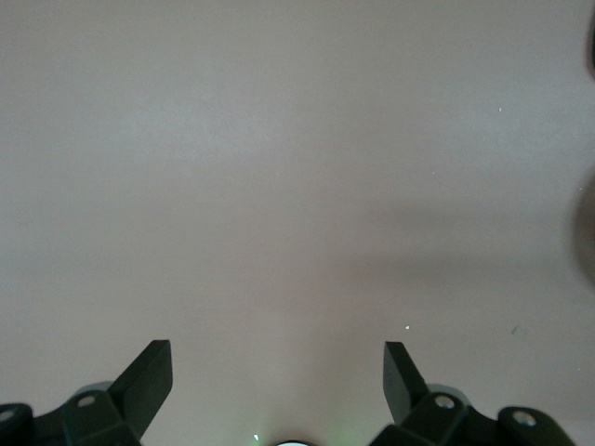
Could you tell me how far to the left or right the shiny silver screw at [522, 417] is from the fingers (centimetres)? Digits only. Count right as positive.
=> 7.0
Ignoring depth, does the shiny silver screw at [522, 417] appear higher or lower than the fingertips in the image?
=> lower
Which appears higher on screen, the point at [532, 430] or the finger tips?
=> the finger tips
